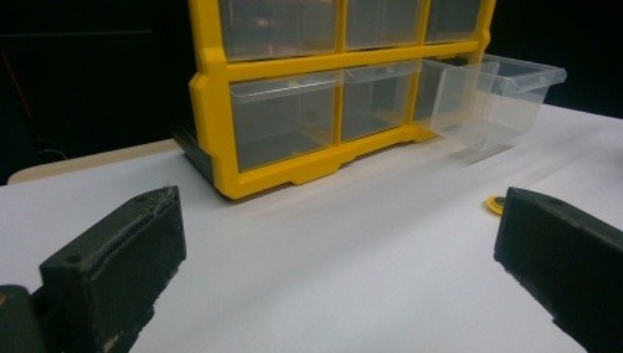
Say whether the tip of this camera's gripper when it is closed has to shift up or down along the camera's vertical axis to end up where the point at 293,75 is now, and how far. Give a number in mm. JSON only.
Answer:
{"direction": "up", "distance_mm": 94}

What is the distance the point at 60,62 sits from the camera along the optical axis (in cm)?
95.2

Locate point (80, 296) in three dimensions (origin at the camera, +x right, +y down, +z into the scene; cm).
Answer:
(-4.0, 2.1, 5.5)

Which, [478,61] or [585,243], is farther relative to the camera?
[478,61]

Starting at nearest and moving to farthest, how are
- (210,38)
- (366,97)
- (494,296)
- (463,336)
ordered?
(463,336) < (494,296) < (210,38) < (366,97)

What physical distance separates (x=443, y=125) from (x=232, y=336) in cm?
31.4

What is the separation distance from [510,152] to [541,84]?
0.300 ft

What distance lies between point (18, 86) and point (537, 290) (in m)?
1.28

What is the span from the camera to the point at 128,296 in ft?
0.21

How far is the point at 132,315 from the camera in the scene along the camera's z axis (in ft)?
0.22

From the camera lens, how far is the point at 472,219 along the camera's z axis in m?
0.28

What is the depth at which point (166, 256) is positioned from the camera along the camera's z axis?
8.0 cm

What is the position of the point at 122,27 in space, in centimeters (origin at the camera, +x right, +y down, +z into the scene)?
(-59.7, -47.2, 99.9)

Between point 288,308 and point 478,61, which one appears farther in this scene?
point 478,61

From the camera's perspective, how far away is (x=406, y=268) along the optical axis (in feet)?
0.74

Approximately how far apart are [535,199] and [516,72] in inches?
15.43

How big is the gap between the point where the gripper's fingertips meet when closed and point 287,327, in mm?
110

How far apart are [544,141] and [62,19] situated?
122.3 centimetres

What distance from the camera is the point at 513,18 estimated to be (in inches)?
39.01

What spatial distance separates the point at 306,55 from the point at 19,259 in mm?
271

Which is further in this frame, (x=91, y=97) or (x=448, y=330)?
(x=91, y=97)

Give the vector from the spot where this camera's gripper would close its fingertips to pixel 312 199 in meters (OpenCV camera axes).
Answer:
(-0.009, 0.014, 0.188)

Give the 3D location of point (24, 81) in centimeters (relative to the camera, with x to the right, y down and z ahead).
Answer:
(-84.3, -27.9, 92.9)

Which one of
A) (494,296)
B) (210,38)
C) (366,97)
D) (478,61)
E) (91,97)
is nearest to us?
(494,296)

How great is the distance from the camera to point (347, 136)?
1.167 feet

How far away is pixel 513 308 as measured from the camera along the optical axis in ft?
0.65

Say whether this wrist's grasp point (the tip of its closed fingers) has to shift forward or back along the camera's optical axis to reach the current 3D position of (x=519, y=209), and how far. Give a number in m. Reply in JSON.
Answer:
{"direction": "back", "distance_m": 0.032}
